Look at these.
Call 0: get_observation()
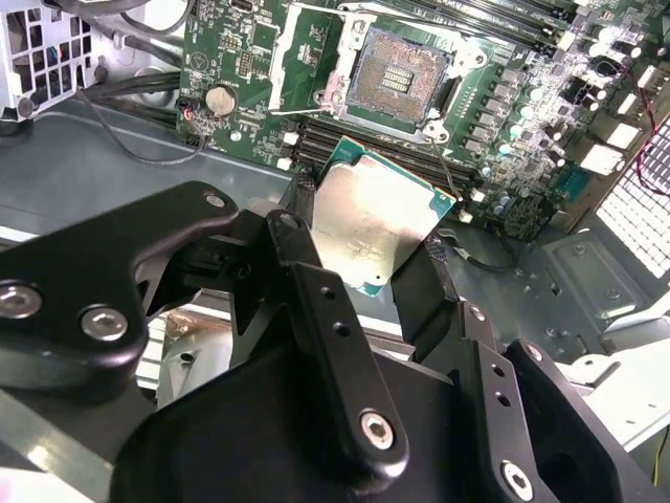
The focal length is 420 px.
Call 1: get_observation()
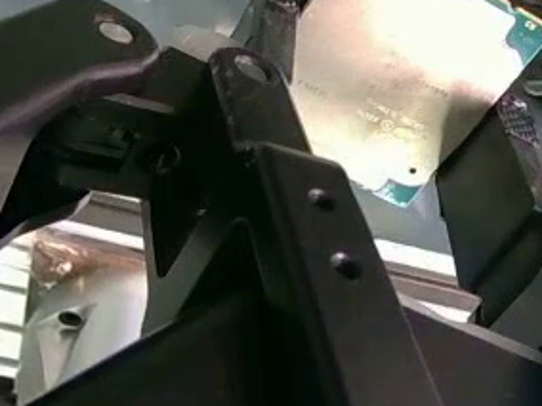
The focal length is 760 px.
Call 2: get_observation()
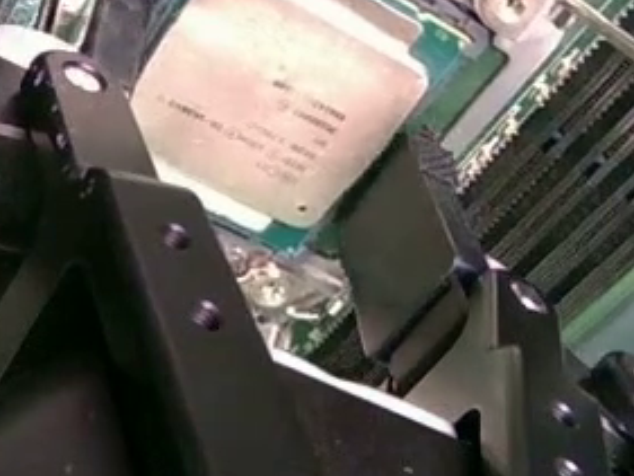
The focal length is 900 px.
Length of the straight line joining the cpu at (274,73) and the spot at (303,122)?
11 mm.
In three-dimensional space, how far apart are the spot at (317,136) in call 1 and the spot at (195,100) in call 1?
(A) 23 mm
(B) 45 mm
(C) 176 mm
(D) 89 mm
B
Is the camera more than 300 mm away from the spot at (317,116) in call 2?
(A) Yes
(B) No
B
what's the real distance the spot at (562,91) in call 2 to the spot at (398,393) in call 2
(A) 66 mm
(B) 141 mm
A
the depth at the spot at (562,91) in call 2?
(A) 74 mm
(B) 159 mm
B
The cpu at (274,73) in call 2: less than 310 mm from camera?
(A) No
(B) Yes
B
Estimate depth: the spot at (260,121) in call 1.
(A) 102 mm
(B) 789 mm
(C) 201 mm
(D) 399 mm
A
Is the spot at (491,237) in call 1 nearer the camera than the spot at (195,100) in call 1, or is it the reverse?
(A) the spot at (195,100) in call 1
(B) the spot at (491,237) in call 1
A
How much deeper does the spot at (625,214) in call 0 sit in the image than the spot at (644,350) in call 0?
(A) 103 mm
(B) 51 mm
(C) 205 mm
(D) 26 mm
B
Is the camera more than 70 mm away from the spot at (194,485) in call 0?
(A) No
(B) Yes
A
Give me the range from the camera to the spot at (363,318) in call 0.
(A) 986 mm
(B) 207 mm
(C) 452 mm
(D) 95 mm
B
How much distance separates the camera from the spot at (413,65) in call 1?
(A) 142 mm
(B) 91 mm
A
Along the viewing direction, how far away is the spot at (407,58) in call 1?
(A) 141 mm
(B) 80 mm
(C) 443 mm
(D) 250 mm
A
